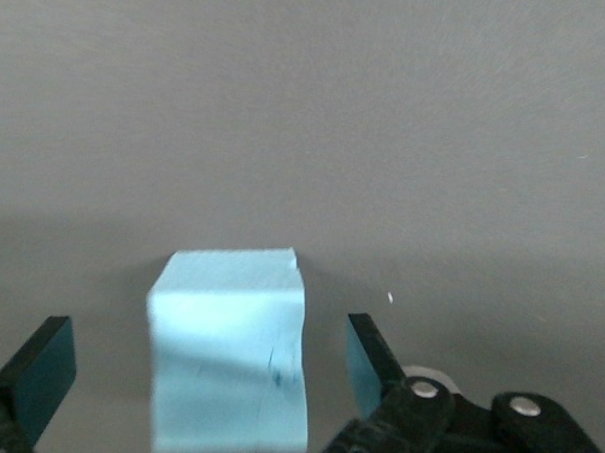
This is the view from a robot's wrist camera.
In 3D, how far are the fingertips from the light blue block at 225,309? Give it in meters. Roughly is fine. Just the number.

0.02

